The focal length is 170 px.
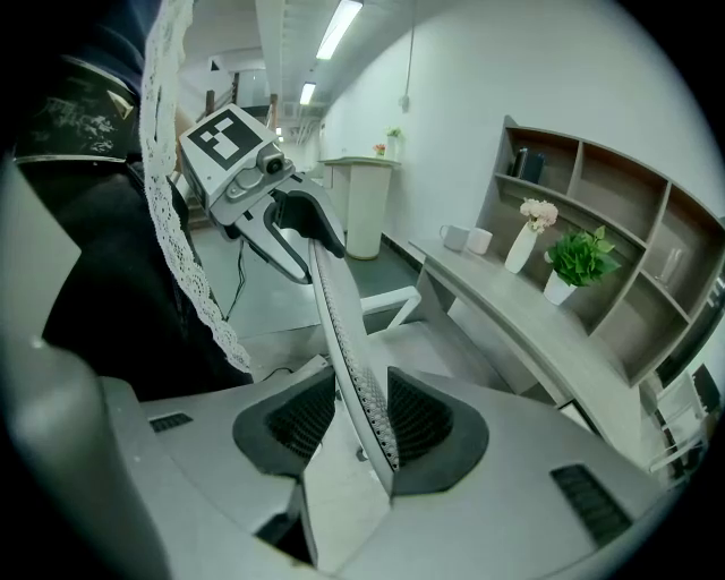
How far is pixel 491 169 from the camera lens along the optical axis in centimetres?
61.4

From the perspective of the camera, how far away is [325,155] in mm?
3201

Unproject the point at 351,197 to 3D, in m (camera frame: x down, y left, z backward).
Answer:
(-0.680, 0.082, -1.192)

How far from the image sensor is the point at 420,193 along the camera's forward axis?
1110 mm

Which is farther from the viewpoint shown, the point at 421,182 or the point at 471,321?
the point at 421,182

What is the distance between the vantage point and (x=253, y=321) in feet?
2.776

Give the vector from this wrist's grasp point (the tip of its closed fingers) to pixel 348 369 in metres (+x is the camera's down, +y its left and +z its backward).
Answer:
(0.001, 0.003, 0.000)

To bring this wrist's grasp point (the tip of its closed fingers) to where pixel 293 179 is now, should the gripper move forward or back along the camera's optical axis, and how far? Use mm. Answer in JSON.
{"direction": "forward", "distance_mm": 70}

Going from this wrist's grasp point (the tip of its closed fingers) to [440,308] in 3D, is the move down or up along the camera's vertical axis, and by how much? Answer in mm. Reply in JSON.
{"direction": "down", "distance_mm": 63}

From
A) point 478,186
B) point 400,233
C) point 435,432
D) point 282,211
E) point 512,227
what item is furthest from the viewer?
point 400,233

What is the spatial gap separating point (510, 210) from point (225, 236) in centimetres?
97.5

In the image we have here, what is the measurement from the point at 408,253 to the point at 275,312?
1095mm

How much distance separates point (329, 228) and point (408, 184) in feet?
4.383

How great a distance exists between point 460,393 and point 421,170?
1376 mm

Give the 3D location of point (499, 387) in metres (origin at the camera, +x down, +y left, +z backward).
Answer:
(0.450, -0.614, -0.583)

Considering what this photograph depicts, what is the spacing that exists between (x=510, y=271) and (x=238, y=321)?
4.380ft

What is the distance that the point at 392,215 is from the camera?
149.8 centimetres

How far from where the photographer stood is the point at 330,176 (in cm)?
150.6

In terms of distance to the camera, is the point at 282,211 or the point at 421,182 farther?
the point at 421,182

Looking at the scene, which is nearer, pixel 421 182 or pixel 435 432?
pixel 435 432

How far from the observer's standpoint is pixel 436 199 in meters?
0.996

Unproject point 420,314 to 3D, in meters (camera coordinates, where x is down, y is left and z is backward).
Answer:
(0.139, -0.308, -0.873)

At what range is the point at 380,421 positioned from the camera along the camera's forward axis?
3.51 inches

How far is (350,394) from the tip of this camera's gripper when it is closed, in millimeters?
17

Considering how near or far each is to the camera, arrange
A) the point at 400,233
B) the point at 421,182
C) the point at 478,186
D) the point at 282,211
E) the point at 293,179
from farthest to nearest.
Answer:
1. the point at 400,233
2. the point at 421,182
3. the point at 478,186
4. the point at 282,211
5. the point at 293,179

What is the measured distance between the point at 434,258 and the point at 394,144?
4.196 feet

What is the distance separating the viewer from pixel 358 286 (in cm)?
112.6
